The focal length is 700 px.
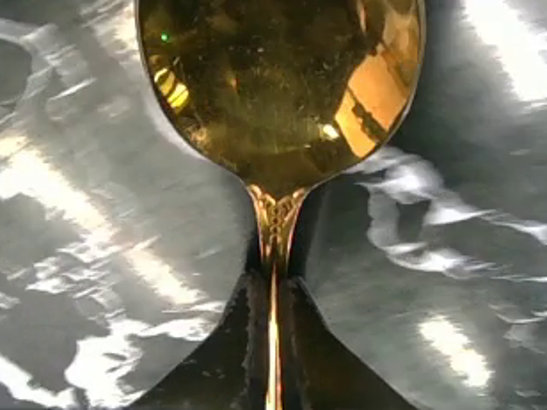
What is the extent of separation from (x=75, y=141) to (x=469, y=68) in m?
0.07

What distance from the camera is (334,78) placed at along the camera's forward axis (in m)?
0.11

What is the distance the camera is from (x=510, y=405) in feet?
0.55

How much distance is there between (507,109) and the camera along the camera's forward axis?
120mm

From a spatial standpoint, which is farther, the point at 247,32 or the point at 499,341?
the point at 499,341

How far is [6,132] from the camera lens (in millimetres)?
135

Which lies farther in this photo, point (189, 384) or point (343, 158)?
point (343, 158)

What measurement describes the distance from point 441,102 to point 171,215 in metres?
0.06

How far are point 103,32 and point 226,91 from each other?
2.4 centimetres

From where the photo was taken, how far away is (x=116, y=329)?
16.5cm

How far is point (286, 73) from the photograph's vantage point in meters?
0.11

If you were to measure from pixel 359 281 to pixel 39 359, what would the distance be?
84mm

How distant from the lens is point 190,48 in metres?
0.11

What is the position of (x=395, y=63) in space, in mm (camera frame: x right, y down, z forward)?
(19, -23, 111)

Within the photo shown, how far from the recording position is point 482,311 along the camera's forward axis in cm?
14.9

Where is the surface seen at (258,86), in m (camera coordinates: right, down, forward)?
(-0.002, -0.020, 0.116)

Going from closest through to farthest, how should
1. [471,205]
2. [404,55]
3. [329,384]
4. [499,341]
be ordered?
[329,384] < [404,55] < [471,205] < [499,341]

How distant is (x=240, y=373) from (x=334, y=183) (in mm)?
52

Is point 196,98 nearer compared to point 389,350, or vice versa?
point 196,98

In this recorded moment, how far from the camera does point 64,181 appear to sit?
0.14 m

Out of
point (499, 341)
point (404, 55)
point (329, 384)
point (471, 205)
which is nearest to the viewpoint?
point (329, 384)

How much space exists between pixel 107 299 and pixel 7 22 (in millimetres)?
66

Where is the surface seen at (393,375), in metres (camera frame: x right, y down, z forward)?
(0.028, 0.040, 0.164)
